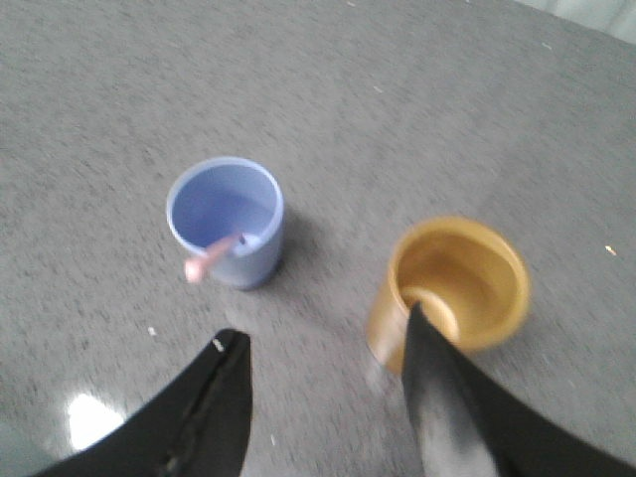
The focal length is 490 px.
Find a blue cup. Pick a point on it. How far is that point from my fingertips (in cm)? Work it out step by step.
Where the fingertips would meet: at (327, 361), depth ≈ 11.7 cm
Blue cup: at (226, 196), depth ≈ 37.9 cm
Forward = object depth − fingertip depth = 37.9 − 11.7 = 26.2 cm
Right of the fingertips ≈ -7.2 cm
Down from the fingertips ≈ -5.6 cm
Total distance = √(forward² + right² + down²) = √(26.2² + (-7.2)² + (-5.6)²) = 27.7 cm
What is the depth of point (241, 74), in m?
0.53
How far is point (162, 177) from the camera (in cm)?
47.0
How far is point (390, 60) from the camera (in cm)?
53.7
